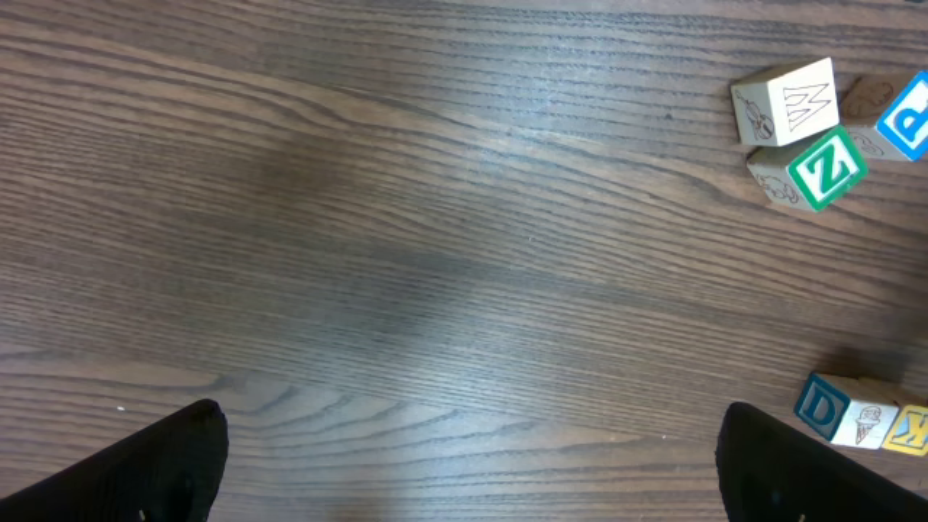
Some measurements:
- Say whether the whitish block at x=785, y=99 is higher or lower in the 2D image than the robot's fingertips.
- Higher.
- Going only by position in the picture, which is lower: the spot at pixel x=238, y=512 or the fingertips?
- The spot at pixel x=238, y=512.
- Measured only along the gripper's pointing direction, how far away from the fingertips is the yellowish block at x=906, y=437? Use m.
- 0.12 m.
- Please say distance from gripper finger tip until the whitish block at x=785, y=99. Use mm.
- 210 mm.
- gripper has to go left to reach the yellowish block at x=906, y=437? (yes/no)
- No.
